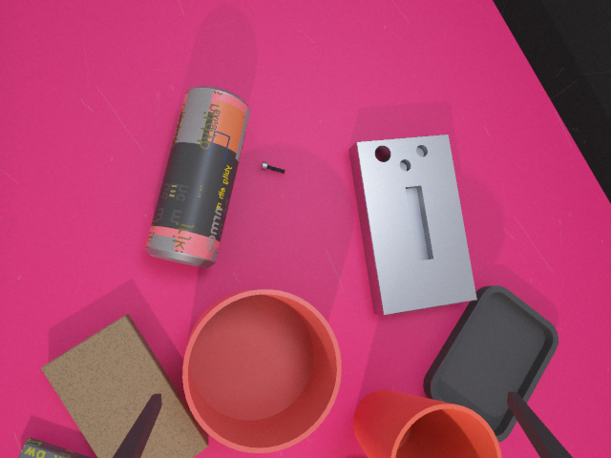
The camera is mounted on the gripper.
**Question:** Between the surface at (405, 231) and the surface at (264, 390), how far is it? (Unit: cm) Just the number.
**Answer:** 17.5

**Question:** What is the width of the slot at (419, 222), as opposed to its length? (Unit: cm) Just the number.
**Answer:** 1.5

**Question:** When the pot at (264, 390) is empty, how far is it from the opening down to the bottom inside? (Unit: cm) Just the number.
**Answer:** 7.3

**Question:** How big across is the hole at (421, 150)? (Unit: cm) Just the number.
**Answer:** 1.1

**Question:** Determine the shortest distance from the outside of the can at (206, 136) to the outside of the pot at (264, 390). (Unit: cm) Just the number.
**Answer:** 2.6

